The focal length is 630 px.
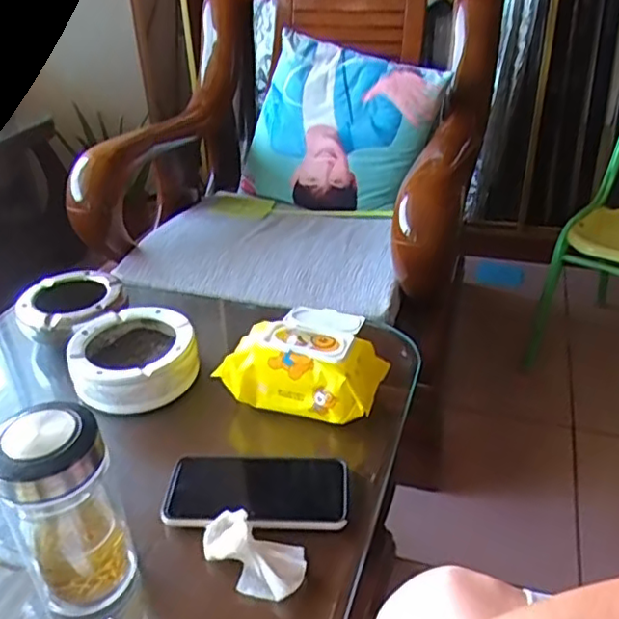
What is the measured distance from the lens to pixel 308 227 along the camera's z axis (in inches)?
51.35

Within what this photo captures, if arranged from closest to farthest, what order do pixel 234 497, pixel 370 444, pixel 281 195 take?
pixel 234 497 → pixel 370 444 → pixel 281 195

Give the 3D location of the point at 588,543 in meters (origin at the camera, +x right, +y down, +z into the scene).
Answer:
(0.590, 0.494, 1.336)

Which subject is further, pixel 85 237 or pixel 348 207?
pixel 348 207

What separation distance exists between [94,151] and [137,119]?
3.429 ft

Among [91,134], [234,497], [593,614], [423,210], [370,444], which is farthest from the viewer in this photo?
[91,134]

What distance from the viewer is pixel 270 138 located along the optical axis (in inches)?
56.59

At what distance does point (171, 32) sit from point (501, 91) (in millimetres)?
1093

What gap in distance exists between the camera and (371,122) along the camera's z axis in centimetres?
133.9

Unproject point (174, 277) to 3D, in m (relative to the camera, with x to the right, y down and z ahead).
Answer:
(-0.244, -0.058, 1.145)

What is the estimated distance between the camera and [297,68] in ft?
4.55

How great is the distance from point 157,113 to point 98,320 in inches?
64.31

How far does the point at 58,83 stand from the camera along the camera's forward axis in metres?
1.94

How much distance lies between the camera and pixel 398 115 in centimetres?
131.8

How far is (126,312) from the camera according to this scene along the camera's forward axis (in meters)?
0.78

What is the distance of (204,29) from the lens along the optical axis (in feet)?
5.21

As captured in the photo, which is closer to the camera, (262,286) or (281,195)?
(262,286)

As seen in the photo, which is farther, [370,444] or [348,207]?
[348,207]

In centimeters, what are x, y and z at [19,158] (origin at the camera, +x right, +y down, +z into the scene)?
(-87.3, -45.5, 190.5)

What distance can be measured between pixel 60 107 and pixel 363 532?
68.39 inches

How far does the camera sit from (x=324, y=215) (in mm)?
1382

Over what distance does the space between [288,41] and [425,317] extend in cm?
73.1

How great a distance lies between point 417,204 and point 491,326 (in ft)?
1.75
